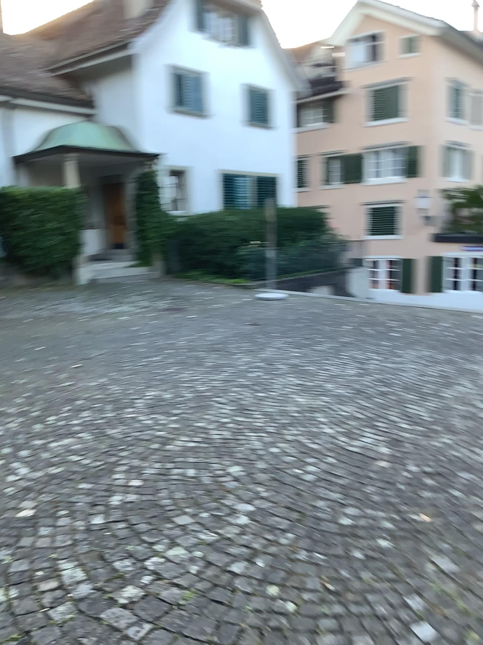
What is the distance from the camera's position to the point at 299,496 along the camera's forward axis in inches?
112

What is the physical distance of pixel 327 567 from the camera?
222 cm

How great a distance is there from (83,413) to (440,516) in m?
2.65

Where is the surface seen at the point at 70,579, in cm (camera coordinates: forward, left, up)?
(208, 66, -103)

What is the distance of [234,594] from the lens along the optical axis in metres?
2.01

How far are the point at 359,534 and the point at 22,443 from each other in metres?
2.21

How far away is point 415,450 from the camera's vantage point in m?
3.52

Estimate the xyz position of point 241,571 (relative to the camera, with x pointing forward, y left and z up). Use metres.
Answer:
(2.16, 0.00, -1.04)

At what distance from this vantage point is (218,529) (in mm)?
2479

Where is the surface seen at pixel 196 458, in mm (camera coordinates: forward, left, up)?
(3307, 274, -886)

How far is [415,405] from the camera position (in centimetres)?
449

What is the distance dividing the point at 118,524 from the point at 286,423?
1.78 m

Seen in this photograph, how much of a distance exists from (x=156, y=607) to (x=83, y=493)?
3.33ft

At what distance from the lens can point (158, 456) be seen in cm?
333

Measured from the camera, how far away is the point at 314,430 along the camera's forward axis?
3869 mm

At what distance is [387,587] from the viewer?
209cm
